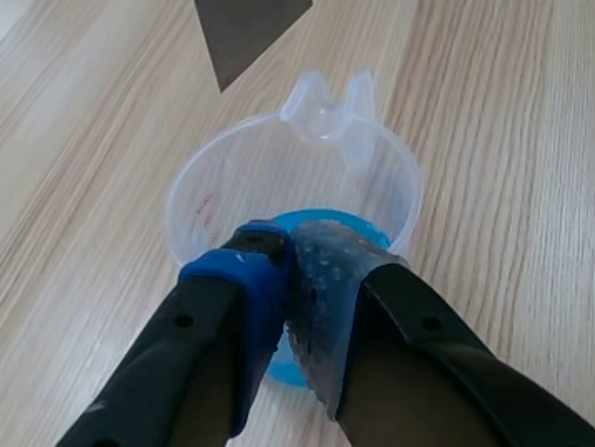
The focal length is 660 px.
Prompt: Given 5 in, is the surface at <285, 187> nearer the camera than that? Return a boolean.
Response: false

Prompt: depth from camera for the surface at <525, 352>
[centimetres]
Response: 27.8 cm

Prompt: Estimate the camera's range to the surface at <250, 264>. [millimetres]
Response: 109 mm

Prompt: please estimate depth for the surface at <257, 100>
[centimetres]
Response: 41.6 cm

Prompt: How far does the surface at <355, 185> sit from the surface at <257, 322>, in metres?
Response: 0.171 m

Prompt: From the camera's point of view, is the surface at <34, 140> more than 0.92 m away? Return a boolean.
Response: false

